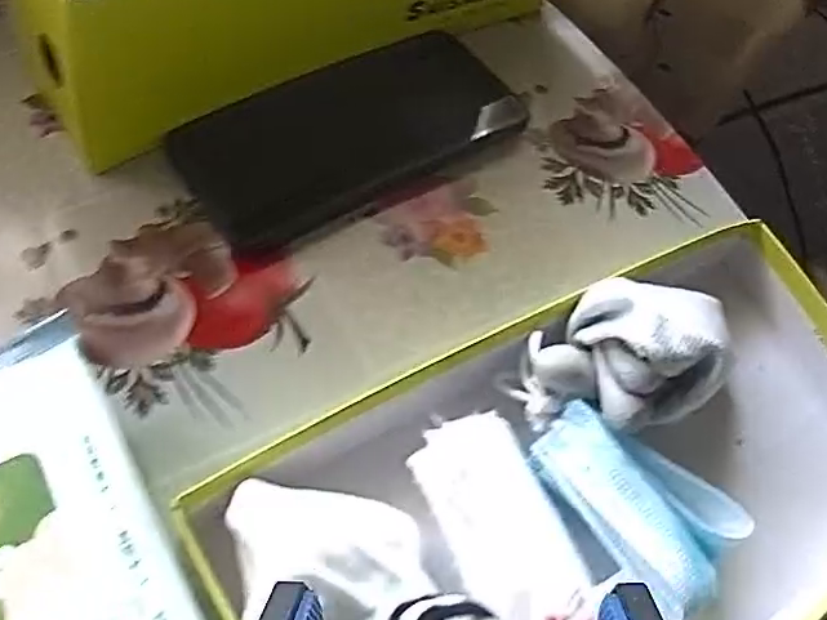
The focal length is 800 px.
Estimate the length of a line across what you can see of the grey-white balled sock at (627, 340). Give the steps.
Actual size ≈ 5.5 cm
Opposite edges: (622, 431), (631, 280)
Apparent size = √((631 − 622)² + (431 − 280)²) = 151 px
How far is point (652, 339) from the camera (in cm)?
26.5
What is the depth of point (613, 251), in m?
0.36
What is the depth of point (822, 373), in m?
0.35
